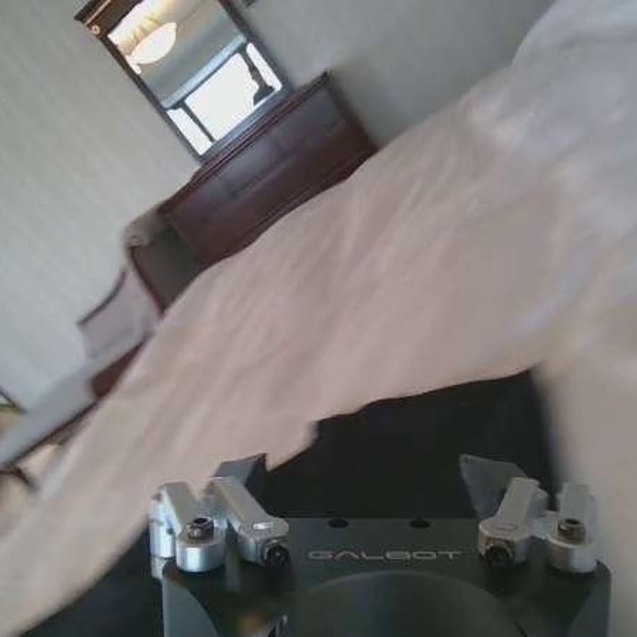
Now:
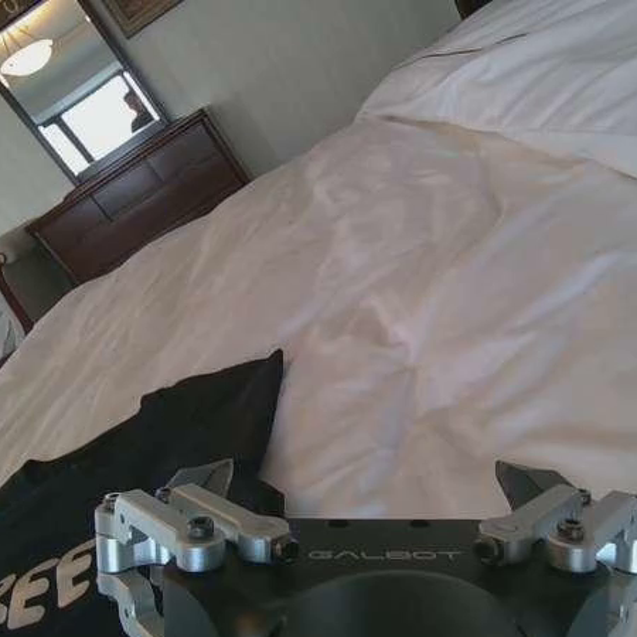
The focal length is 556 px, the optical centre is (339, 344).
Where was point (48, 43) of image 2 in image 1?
[173, 26]
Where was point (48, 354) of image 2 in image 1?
[183, 344]
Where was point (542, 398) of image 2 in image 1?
out of view
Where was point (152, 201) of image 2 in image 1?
[276, 176]
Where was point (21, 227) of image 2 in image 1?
[153, 209]
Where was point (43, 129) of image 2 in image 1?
[171, 112]
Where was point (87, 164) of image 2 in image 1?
[210, 144]
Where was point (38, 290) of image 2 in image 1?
[170, 273]
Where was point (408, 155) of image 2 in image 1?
out of view
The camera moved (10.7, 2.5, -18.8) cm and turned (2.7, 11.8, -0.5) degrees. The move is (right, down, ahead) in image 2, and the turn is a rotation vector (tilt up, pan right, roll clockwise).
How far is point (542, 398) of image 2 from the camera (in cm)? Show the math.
Same point in image 1: out of view, so can't triangulate
Depth by eye ≈ 32.6 cm
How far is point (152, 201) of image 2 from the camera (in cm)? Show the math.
Same point in image 1: (276, 176)
Lens distortion: small
Without the rotation = (276, 176) rotated by (-2.7, -11.8, 0.5) degrees = (159, 196)
Disparity in x = 159 − 152 = 7 px, too small to triangulate
Depth by eye ≈ 302.0 cm
